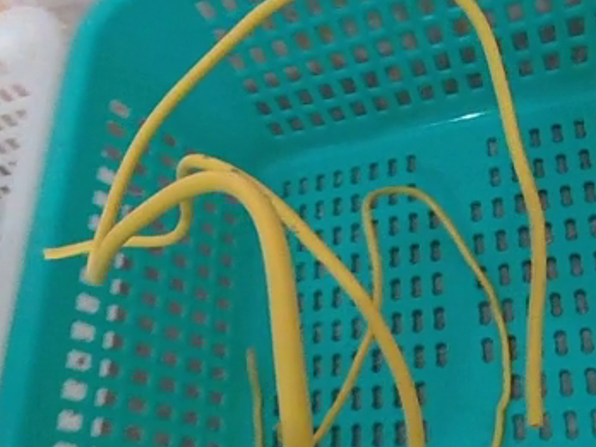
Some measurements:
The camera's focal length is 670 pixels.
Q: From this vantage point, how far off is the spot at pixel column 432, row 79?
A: 29.3 cm.
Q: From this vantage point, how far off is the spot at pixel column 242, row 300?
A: 30.6 cm.
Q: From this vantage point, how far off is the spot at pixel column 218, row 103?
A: 31.1 cm.
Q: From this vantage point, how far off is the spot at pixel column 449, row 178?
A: 29.5 cm.
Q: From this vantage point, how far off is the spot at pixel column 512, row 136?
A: 28.1 cm.
